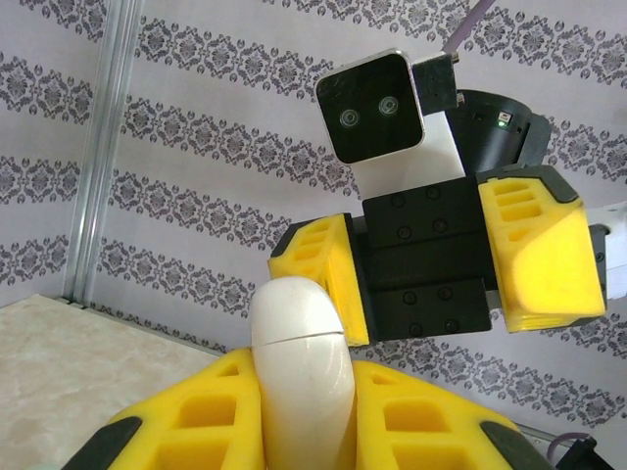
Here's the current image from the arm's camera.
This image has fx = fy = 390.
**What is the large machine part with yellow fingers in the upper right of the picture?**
A robot gripper

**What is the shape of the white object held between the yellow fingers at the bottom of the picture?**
Oval, with rounded ends

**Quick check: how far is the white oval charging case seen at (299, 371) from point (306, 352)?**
roughly 4 millimetres

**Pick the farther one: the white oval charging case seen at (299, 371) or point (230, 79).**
Point (230, 79) sits farther back.

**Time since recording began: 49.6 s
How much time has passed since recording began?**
49.6 s

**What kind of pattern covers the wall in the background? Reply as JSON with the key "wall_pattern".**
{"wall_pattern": "rows of dark ornate motifs"}

